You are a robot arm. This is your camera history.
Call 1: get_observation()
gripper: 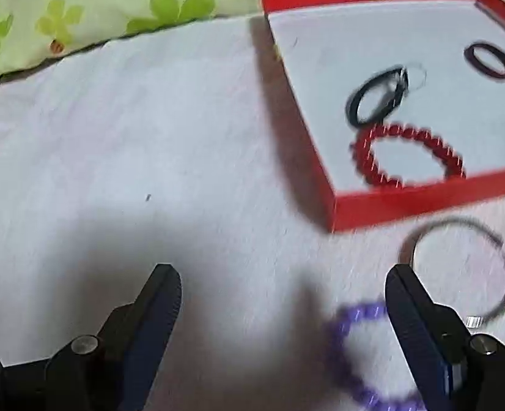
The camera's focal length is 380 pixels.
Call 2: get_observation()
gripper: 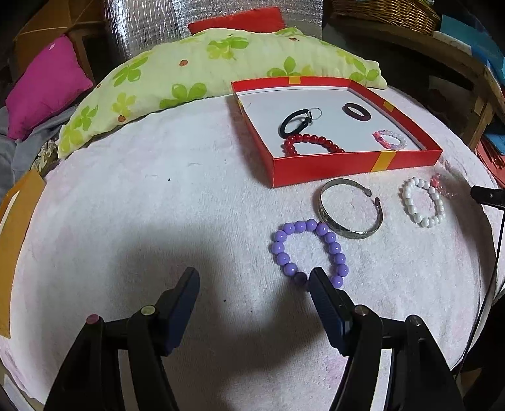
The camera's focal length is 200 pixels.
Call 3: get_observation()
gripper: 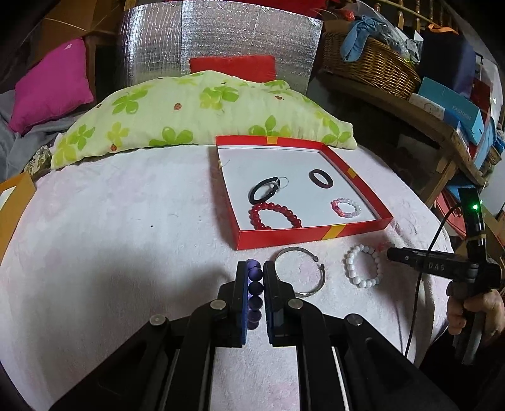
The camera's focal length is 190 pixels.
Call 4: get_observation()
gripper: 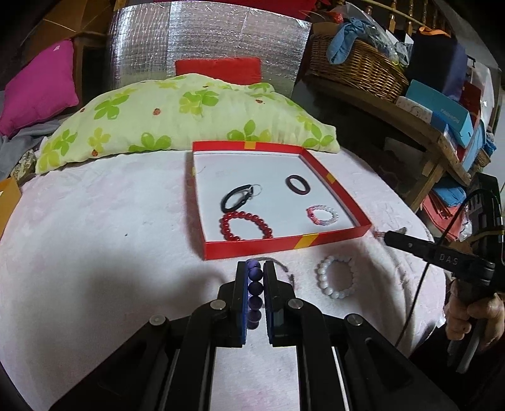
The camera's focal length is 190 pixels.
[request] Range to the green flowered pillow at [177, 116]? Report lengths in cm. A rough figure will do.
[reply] 37
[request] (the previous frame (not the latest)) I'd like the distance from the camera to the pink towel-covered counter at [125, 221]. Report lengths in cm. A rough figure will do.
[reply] 22
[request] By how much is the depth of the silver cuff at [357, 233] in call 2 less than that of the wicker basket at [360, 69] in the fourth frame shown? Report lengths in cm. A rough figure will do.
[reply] 35
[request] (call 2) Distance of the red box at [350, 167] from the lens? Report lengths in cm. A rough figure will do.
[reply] 18
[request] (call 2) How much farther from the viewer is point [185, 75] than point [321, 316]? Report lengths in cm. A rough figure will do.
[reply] 24
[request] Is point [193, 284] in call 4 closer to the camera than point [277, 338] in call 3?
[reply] No.
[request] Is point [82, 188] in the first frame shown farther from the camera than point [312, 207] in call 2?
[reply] Yes.
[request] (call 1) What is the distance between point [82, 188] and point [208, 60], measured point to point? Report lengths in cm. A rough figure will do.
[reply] 16
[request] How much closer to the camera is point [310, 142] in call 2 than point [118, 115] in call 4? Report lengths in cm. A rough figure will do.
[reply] 10
